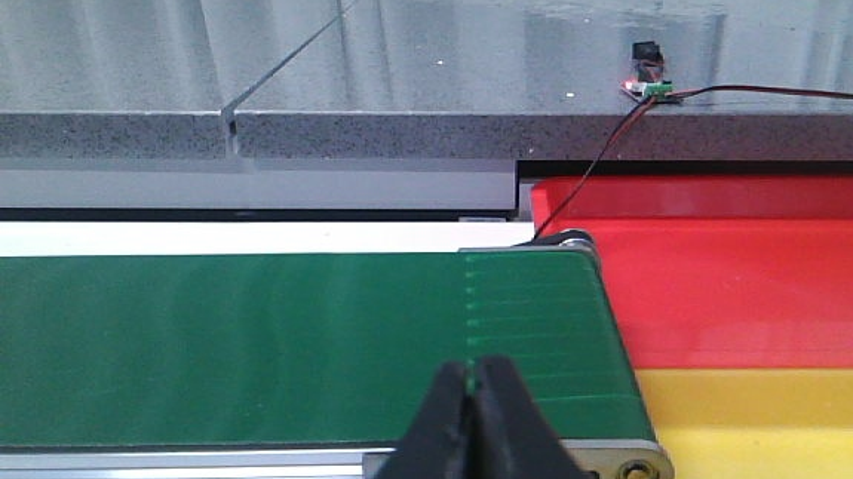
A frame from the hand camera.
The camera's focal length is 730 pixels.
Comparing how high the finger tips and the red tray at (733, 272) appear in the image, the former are lower.
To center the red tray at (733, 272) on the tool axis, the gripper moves 7.1 inches right and 5.8 inches down.
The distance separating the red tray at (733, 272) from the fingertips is 17.5 inches.
